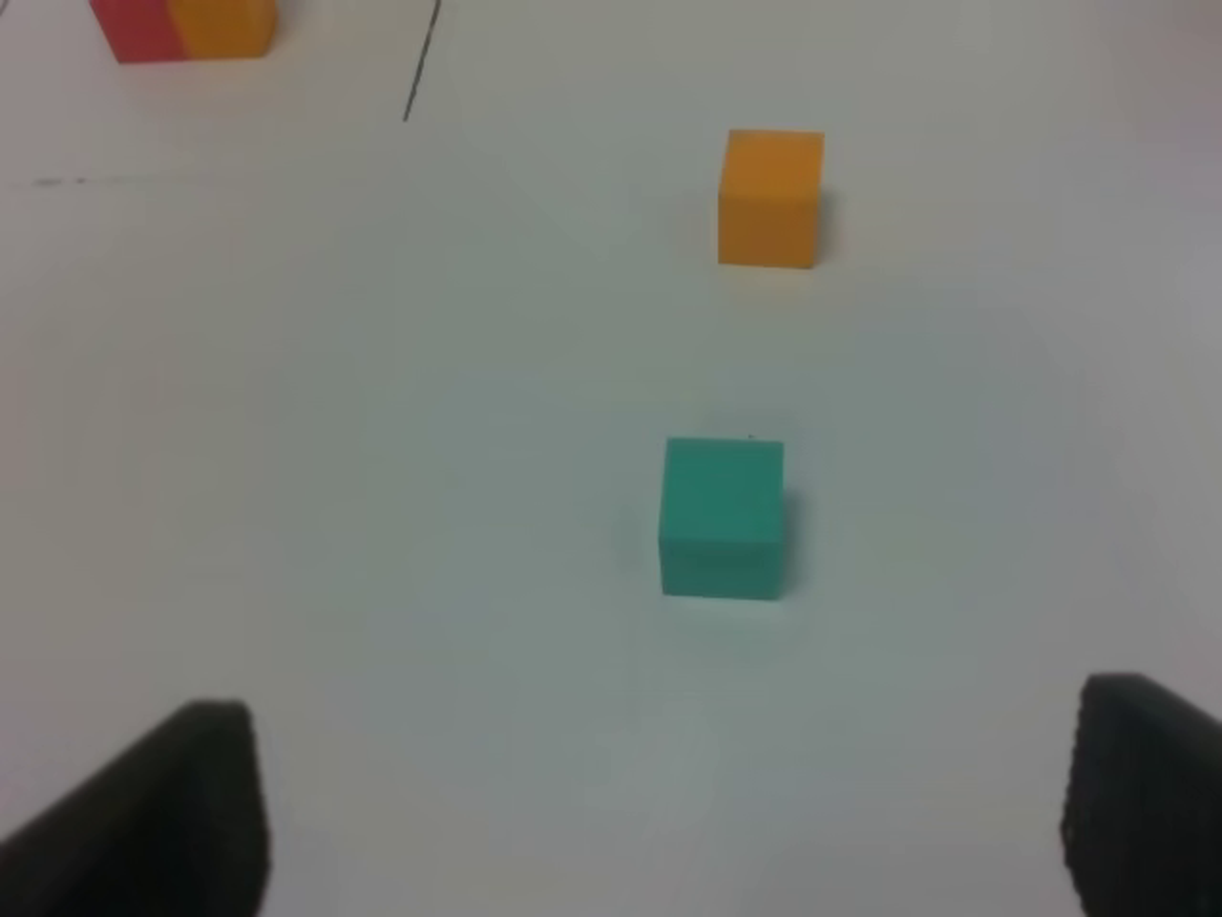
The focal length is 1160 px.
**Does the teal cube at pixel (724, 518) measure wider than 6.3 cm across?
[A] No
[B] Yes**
[A]

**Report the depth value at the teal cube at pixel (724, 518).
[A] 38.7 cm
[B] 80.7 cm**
[A]

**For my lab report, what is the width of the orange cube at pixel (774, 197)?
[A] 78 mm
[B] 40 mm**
[B]

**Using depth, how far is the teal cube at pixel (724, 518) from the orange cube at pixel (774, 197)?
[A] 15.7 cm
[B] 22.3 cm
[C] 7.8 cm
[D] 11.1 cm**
[A]

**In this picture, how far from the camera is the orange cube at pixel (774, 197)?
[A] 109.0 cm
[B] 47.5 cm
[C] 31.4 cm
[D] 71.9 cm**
[B]

